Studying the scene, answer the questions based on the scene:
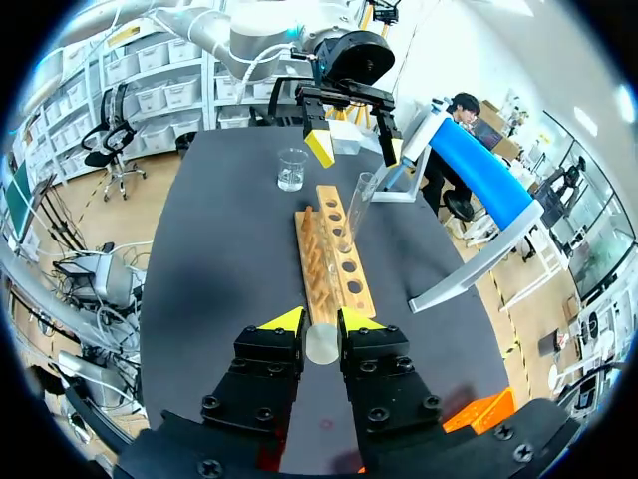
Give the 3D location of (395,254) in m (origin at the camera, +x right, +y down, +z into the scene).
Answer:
(0.150, 0.045, 0.418)

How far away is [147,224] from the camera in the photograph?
1141 millimetres

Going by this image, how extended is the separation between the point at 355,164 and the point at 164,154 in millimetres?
2167

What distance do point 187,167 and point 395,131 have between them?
519 millimetres

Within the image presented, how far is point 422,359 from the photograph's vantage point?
285 mm

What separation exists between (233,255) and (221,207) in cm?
12.7

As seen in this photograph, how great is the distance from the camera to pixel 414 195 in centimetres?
52.9

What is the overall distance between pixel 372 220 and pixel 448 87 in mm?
3074

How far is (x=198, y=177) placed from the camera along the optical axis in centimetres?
45.2

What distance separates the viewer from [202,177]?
45.4 centimetres

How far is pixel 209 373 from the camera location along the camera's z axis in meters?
0.219

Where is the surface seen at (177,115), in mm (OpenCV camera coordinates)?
(-1480, -1200, 1511)

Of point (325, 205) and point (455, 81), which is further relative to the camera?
point (455, 81)

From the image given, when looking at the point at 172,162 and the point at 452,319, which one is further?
the point at 172,162

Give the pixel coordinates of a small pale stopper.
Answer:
(321,345)

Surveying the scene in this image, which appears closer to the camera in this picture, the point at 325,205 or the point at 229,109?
the point at 325,205

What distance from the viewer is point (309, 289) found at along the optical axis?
32.4 cm

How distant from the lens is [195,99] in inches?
51.83
